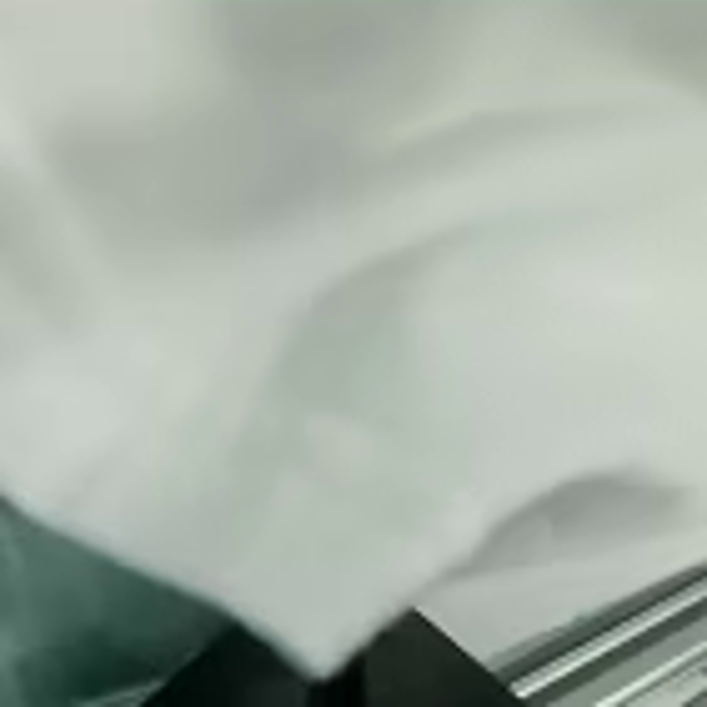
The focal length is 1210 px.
Is the distance from the camera to pixel (x=508, y=629) smaller than the distance from the camera to pixel (x=122, y=604)? Yes or no?
=> No.
Is the distance from the camera to pixel (x=32, y=569) smaller than the distance from the camera to pixel (x=559, y=639)? Yes or no?
=> Yes.
Is the distance from the camera to pixel (x=17, y=539) smaller than the distance from the camera to pixel (x=523, y=644)? Yes or no?
=> Yes.
From the viewpoint of this shot, is pixel (x=72, y=624) under 9 in away? Yes or no?
=> Yes.
If you stretched a string from pixel (x=72, y=624) straight to pixel (x=17, y=539), how long would it be (inches)?
=> 0.9
